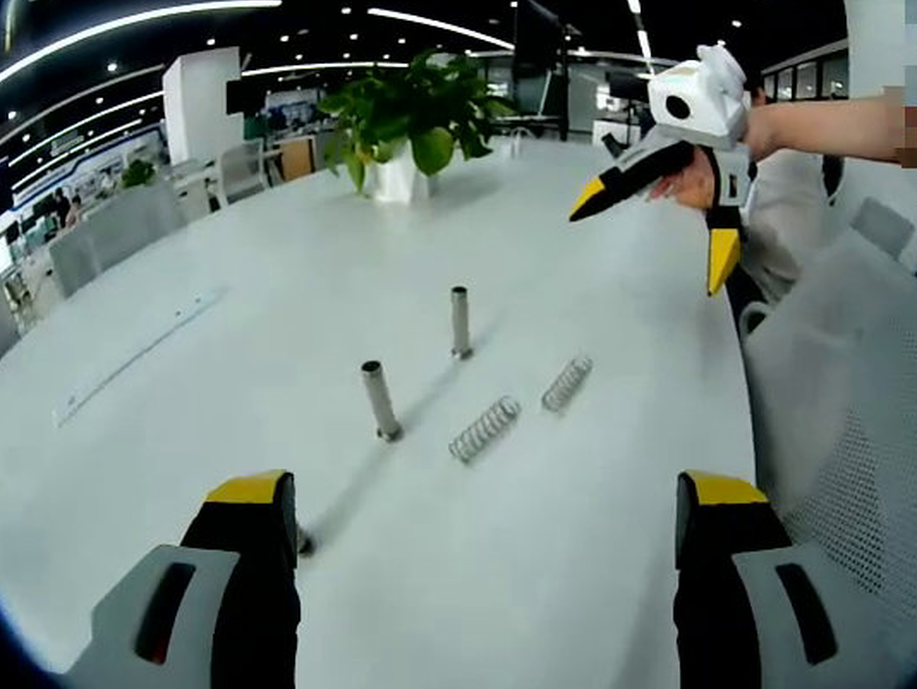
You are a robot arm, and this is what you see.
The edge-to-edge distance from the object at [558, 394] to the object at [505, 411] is 1.6 cm.
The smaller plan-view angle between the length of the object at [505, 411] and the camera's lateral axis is 47 degrees.
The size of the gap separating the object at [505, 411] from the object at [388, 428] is 3.2 cm.
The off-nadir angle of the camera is 52 degrees.
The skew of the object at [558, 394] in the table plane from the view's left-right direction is 48 degrees.
